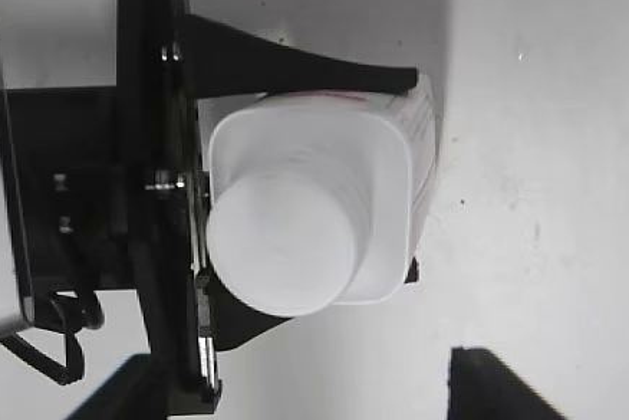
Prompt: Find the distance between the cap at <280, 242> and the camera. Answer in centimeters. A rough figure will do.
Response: Maybe 17 cm.

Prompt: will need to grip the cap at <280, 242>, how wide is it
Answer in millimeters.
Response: My estimate is 37 mm.

